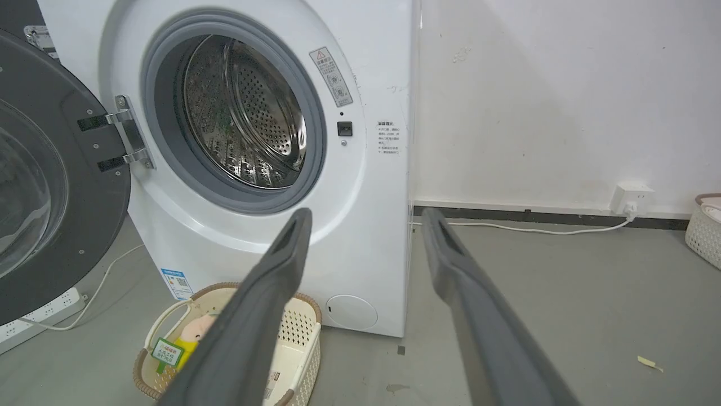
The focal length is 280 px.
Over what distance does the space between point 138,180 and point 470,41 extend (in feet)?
2.83

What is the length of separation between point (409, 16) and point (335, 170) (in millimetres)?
232

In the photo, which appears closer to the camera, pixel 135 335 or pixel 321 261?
pixel 321 261

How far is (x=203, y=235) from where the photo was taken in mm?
570

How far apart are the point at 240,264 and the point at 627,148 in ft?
3.60

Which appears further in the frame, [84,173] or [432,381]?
[432,381]

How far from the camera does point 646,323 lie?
591mm

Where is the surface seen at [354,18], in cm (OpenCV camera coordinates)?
(-0.5, -21.4, 32.6)

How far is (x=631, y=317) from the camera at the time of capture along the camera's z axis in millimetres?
608

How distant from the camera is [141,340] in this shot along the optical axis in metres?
0.66

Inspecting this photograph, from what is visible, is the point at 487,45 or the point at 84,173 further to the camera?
the point at 487,45

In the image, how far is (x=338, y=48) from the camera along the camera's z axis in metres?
0.36

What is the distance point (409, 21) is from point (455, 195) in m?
0.73

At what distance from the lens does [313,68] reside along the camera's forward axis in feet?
1.25

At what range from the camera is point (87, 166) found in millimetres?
446

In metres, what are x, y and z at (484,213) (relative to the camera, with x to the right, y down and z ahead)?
(0.440, 0.055, 0.965)

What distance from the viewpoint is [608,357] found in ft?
1.77
